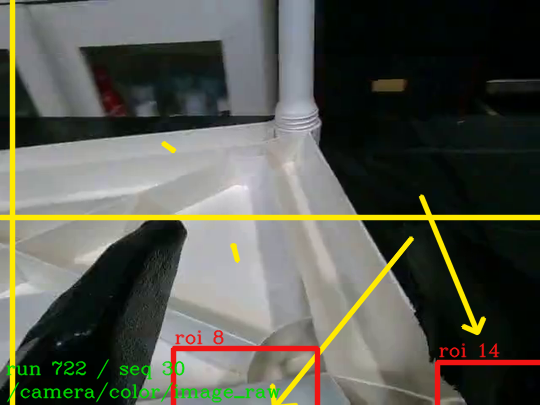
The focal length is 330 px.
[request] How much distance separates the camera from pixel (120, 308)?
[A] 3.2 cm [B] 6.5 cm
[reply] [B] 6.5 cm
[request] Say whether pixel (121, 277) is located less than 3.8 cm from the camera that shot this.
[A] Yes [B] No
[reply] [B] No
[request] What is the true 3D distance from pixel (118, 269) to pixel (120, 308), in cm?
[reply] 1.0 cm
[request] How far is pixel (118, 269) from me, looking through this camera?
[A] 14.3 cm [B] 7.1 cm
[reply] [B] 7.1 cm
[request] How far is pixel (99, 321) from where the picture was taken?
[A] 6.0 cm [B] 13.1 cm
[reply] [A] 6.0 cm
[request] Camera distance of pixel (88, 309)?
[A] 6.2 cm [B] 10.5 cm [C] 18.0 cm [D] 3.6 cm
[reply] [A] 6.2 cm
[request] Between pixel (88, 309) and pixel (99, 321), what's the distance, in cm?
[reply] 0.4 cm
